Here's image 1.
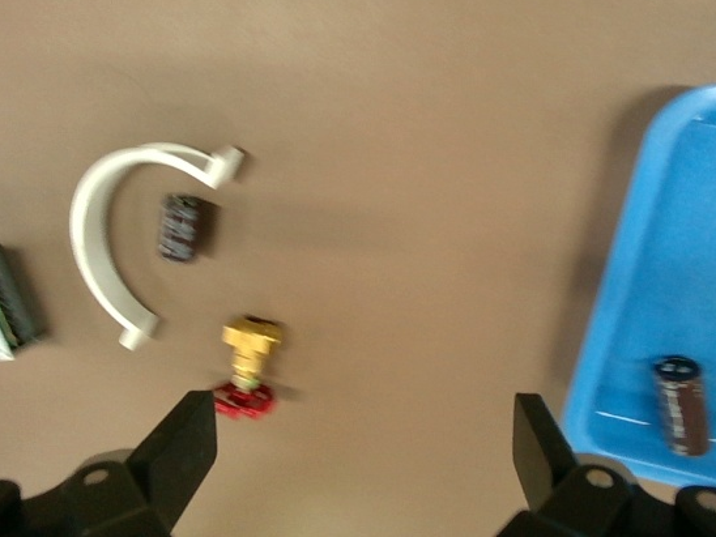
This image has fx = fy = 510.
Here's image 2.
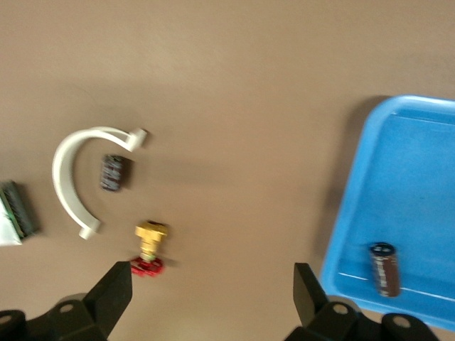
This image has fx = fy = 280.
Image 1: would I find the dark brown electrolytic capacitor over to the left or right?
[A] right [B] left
A

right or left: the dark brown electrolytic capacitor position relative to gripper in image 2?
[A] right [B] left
A

